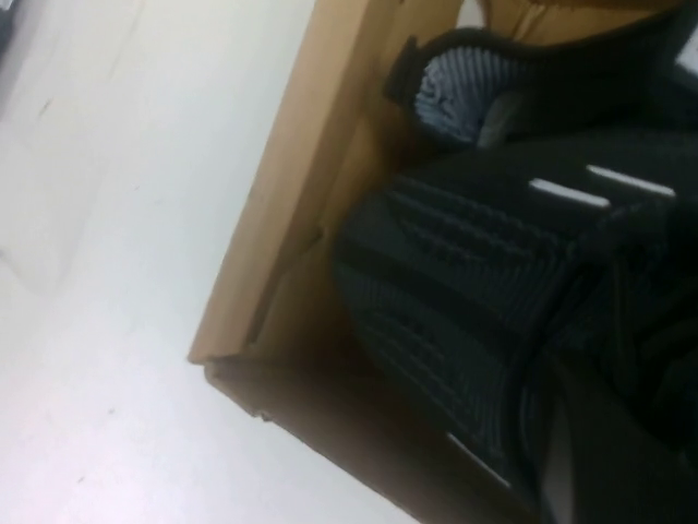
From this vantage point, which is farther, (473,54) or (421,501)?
(473,54)

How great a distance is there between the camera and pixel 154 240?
48.4 cm

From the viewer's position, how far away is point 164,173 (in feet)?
1.632

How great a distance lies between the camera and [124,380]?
1.528 ft

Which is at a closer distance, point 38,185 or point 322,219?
point 322,219

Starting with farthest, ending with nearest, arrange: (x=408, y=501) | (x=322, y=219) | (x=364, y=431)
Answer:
(x=322, y=219) > (x=364, y=431) > (x=408, y=501)

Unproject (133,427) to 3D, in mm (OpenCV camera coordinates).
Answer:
(-140, 107, 449)

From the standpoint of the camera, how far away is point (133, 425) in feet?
1.475

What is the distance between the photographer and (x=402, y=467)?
0.200m

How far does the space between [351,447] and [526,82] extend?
5.51 inches

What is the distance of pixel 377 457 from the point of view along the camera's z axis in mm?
203

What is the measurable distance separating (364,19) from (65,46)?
48.3cm

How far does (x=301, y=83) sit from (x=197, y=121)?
26.8cm

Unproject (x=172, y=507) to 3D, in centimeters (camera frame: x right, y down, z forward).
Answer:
(-10.4, 14.8, 41.1)

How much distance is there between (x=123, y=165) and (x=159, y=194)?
0.058 m

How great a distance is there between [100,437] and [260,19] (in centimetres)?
31.9

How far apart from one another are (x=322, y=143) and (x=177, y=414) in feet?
0.834

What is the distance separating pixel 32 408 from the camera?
521 mm

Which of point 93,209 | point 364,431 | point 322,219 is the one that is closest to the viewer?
point 364,431

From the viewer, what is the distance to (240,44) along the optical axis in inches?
18.95

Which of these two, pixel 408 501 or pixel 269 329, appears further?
pixel 269 329

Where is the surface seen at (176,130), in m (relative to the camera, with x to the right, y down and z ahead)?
(-0.124, -0.106, 0.501)

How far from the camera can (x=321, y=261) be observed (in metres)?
0.256
